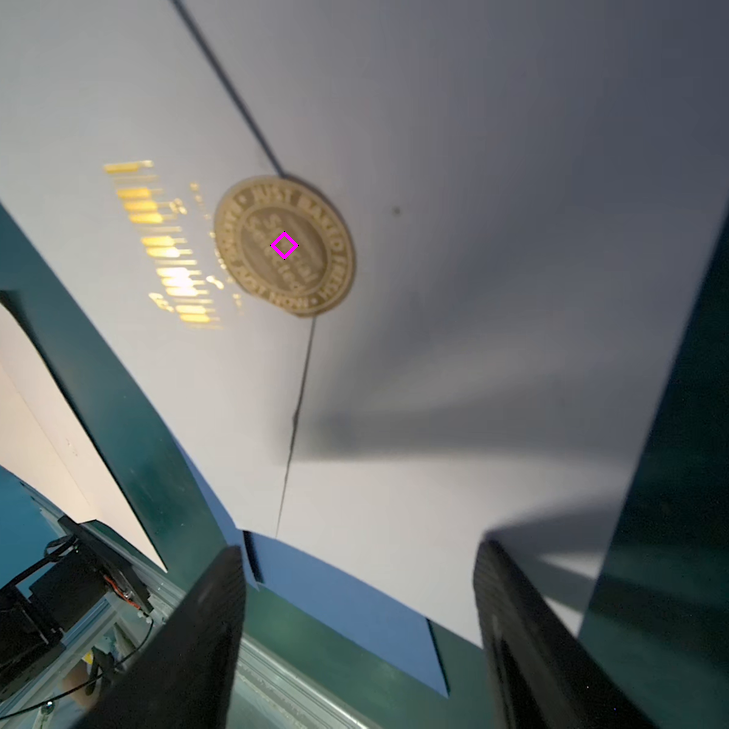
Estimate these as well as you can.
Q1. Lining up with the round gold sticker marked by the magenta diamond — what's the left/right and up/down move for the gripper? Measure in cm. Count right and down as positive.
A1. (-1.4, -6.7)

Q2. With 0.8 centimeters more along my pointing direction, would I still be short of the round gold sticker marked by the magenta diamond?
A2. Yes

